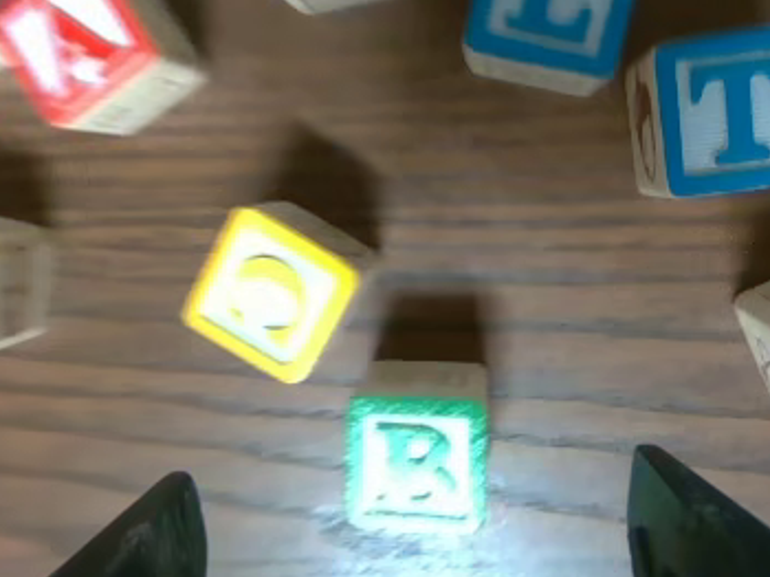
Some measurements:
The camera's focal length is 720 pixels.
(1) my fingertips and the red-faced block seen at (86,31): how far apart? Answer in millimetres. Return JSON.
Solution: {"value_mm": 121}
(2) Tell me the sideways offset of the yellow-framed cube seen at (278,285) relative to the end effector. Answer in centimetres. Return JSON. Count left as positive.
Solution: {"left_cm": 2.5}
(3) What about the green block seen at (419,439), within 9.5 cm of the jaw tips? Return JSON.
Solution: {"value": true}
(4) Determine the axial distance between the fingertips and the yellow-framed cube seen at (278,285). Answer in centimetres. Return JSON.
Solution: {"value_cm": 6.5}
